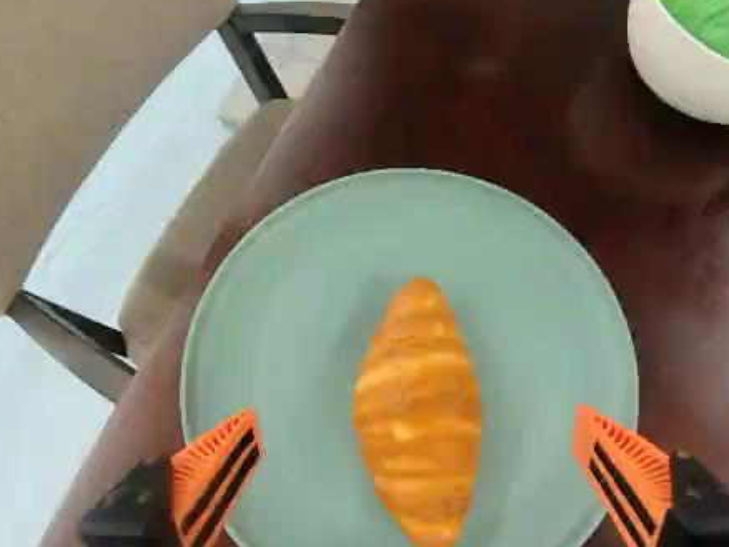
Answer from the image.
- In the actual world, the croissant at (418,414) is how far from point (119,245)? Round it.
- Approximately 1.25 meters.
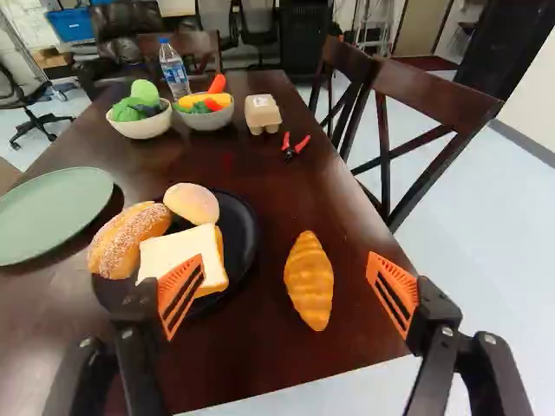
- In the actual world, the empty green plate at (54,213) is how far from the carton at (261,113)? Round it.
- Approximately 0.51 meters.
